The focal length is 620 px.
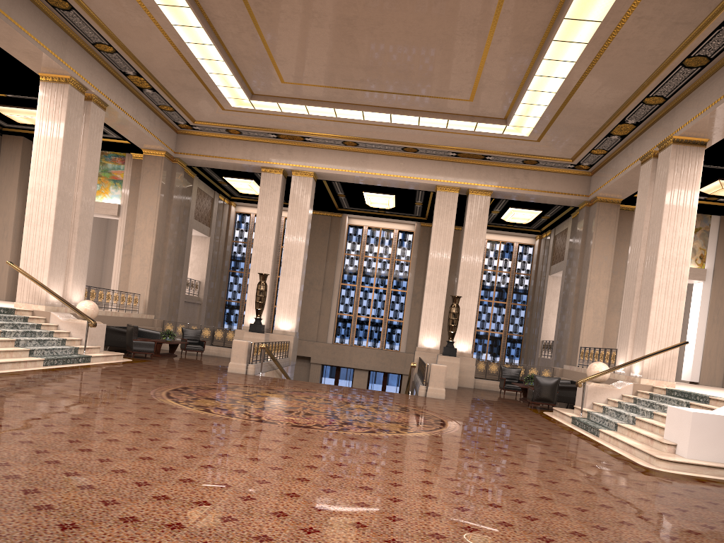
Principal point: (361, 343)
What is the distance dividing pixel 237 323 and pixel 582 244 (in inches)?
600

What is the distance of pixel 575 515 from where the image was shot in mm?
5442

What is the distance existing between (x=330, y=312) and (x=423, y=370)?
465 inches

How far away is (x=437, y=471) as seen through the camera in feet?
21.7

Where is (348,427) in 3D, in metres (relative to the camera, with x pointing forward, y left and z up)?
(8.90, 0.20, -1.21)

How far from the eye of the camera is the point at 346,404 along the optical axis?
11.7 m

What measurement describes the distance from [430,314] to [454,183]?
4.24 m

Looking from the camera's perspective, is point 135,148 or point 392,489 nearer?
point 392,489

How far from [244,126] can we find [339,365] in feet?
35.9

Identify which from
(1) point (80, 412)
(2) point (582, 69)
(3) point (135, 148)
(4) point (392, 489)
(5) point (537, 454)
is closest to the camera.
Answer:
(4) point (392, 489)

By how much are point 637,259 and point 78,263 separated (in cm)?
1358

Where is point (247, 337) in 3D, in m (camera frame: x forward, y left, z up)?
(18.95, 3.49, 0.16)

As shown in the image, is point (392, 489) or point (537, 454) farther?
point (537, 454)

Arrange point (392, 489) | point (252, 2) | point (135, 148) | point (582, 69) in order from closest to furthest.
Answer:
point (392, 489)
point (252, 2)
point (582, 69)
point (135, 148)

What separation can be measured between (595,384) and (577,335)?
624cm

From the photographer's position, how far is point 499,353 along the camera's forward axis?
27.3 metres

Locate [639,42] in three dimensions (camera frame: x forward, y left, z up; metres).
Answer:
(11.54, -5.14, 5.57)

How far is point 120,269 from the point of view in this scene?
20.8 m

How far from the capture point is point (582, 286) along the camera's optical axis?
1957cm

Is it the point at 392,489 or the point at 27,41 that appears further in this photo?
the point at 27,41

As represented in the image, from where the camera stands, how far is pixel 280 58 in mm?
14443

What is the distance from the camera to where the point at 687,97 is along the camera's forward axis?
13.1 m

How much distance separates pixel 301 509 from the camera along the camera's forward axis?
466 cm
